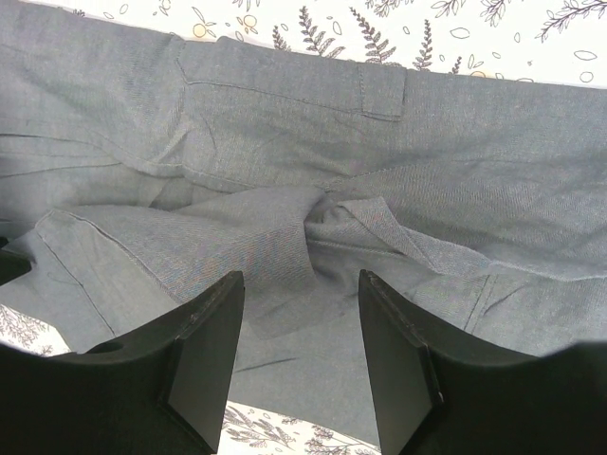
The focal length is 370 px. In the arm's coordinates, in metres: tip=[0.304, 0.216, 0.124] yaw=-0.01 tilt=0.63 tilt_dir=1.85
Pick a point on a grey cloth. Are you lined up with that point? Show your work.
Grey cloth: at (296, 171)
Going straight down, the gripper lands at: (311, 259)
Error right in the picture ≈ -0.023 m
Error up in the picture ≈ 0.032 m
Picture right, in the arm's axes = (cos(yaw), sin(yaw)) = (cos(-0.01), sin(-0.01)) = (1.000, -0.010)
Picture up, in the arm's axes = (-sin(yaw), cos(yaw)) = (0.010, 1.000)
Move = error right × picture right + error up × picture up = -0.023 × (1.000, -0.010) + 0.032 × (0.010, 1.000) = (-0.023, 0.032) m
New position = tip + move = (0.304, 0.216) + (-0.023, 0.032) = (0.281, 0.248) m
Distance to move = √((-0.023)² + 0.032²) = 0.039 m
Lined up (within 0.02 m)? 0.039 ≥ 0.02, so no
